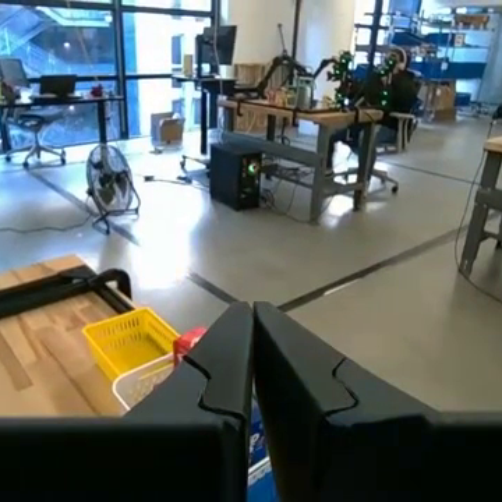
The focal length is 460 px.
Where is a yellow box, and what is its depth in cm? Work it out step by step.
Location: (128, 339)
Endpoints: (93, 356), (164, 322)
Apparent span = sqrt((164 - 93)**2 + (356 - 322)**2) = 79 px
True span ~ 12.1 cm
Depth = focal length * true span / apparent span = 460 * 12.1 / 79 = 70.5 cm
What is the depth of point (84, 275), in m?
0.903
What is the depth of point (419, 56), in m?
5.230
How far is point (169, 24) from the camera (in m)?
5.205
